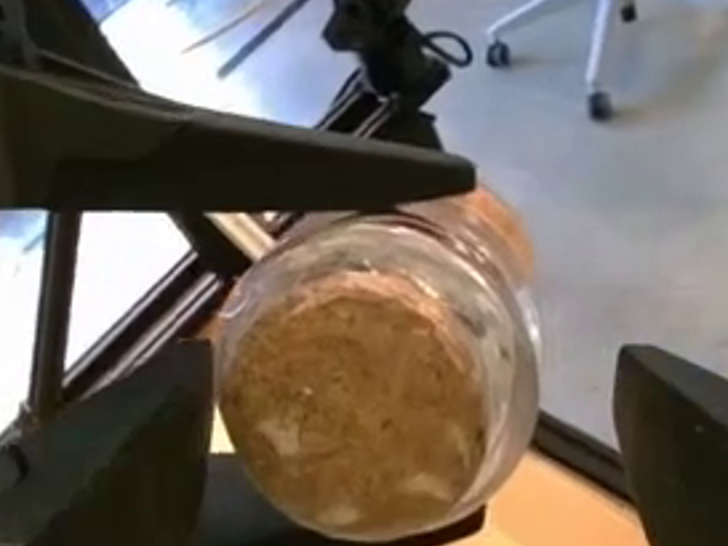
Of point (644,296) and point (174,54), the one farther from the camera is point (174,54).
Measured in 3D, the distance from point (644,296) to point (118,275) is 109 cm.
Point (694,203) has a depth from the camera of 170 cm.
